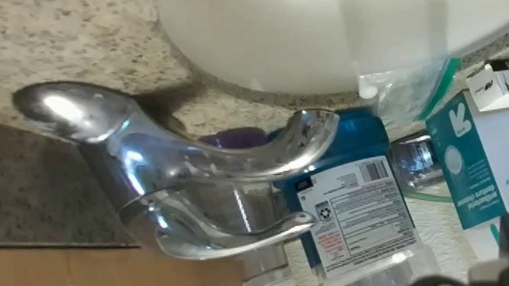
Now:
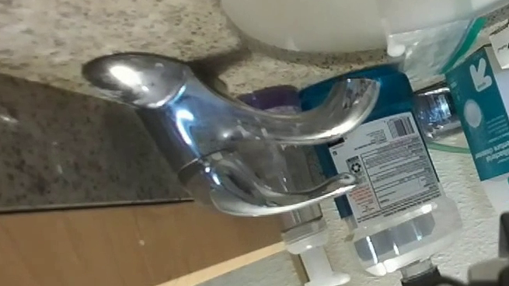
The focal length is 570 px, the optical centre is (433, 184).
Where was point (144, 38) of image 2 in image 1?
[79, 65]
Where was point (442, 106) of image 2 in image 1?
[424, 154]
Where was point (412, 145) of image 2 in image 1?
[385, 190]
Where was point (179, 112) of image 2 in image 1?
[122, 147]
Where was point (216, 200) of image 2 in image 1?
[162, 243]
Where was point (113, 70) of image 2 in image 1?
[46, 100]
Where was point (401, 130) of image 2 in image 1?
[374, 174]
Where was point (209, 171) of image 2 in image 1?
[153, 210]
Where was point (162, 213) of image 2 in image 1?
[104, 258]
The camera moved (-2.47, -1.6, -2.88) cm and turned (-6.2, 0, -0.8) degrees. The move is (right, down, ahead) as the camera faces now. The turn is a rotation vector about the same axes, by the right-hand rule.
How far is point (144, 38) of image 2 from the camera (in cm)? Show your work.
Match in image 1: (79, 65)
Lens distortion: small
With the camera's turn undone = (79, 65) rotated by (6.2, 0, 0.8) degrees = (71, -6)
Parallax in x = 71 − 144 = -73 px
Pixels from centre = 71 − 433 = -362 px
Depth = (focal length × move right − pixels from centre × move ahead) / parallax = (570 × (-2.47) − (-362) × (-2.88)) / (-73) = (-1407.9 − 1042.56) / (-73) = -2450.46 / (-73) = 33.6 cm
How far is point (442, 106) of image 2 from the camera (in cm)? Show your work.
Match in image 1: (424, 154)
Lens distortion: small
With the camera's turn undone = (424, 154) rotated by (6.2, 0, 0.8) degrees = (425, 91)
Parallax in x = 425 − 442 = -17 px
Pixels from centre = 425 − 433 = -8 px
Depth = (focal length × move right − pixels from centre × move ahead) / parallax = (570 × (-2.47) − (-8) × (-2.88)) / (-17) = (-1407.9 − 23.04) / (-17) = -1430.94 / (-17) = 84.2 cm
